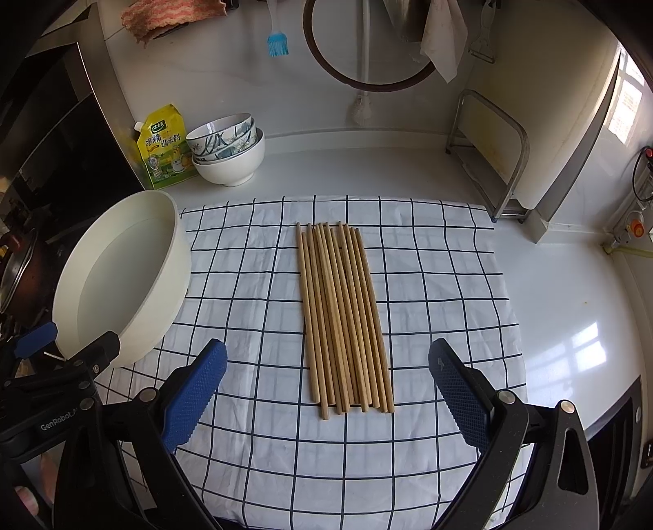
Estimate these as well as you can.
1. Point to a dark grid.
<429, 285>
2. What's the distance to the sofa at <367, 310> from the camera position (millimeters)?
I can't find the sofa in this picture.
